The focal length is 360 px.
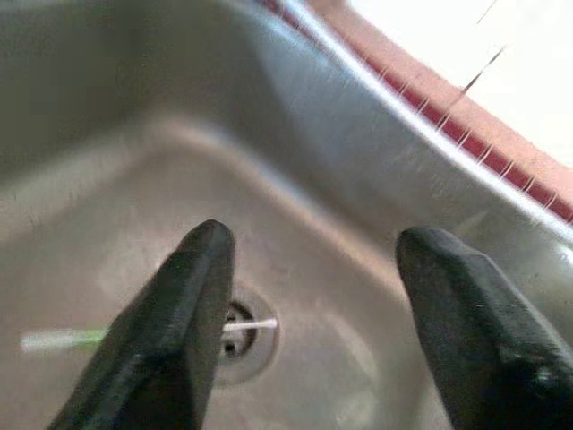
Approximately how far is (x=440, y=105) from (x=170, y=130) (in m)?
0.235

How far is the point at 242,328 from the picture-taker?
0.293m

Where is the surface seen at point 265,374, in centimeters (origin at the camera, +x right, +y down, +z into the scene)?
(-1.6, 12.8, 27.8)

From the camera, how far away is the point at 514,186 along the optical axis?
25.7 centimetres

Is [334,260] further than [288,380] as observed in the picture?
Yes

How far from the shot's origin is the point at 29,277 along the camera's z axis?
245 mm

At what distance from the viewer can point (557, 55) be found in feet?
0.898

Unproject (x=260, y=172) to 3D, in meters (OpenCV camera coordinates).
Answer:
(-0.025, -0.037, 0.350)

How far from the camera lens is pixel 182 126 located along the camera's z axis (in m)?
0.335

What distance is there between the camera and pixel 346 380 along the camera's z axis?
0.298 m

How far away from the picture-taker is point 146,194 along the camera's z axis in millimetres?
313

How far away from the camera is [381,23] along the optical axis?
31.8 centimetres

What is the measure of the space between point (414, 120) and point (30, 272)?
0.291 m

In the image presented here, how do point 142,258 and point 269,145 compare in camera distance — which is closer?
point 142,258

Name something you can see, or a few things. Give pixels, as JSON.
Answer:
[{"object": "stick", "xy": [63, 339]}]

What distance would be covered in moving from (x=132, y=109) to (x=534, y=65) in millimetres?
332

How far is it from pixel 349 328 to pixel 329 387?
0.055 meters
